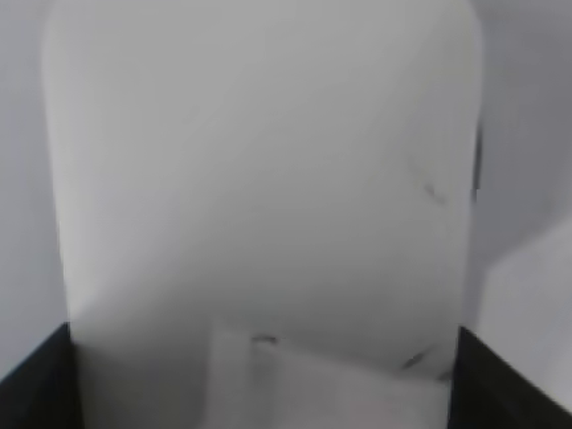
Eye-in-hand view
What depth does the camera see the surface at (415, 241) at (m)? 0.099 m from the camera.
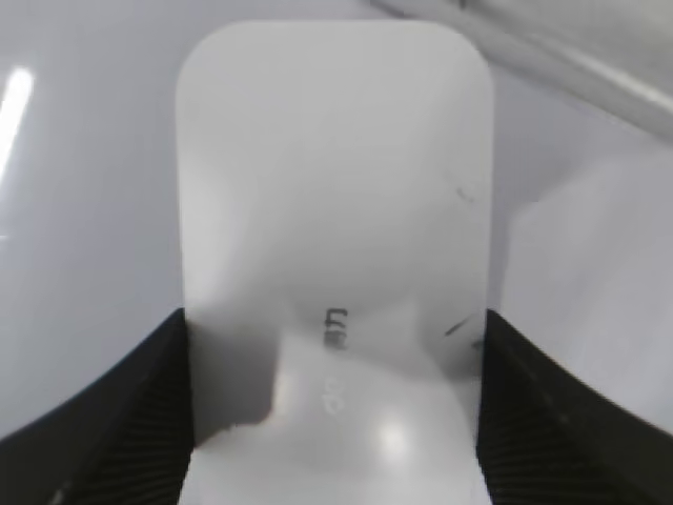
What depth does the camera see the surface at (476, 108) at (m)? 0.097 m from the camera.
